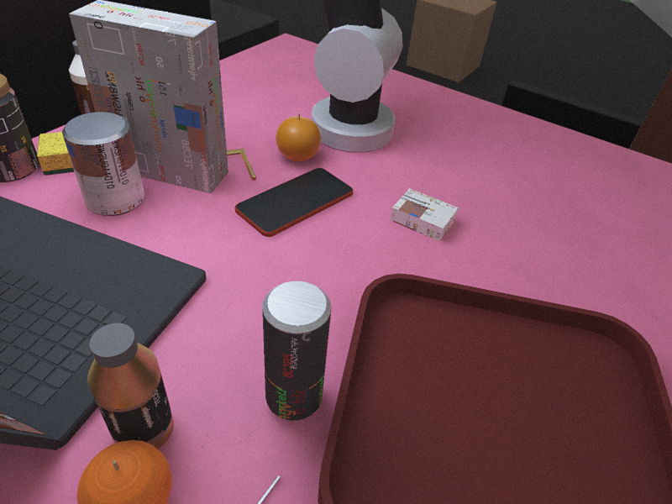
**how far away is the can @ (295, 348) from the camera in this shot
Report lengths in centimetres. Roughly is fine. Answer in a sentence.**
In camera coordinates, the can @ (295, 348) has a depth of 39 centimeters.

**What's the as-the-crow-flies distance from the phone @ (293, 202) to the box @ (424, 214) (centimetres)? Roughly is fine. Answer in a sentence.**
Between the phone @ (293, 202) and the box @ (424, 214), the distance is 18 centimeters.

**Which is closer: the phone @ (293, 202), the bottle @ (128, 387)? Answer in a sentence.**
When the phone @ (293, 202) and the bottle @ (128, 387) are compared by distance to the camera, the closer is the bottle.

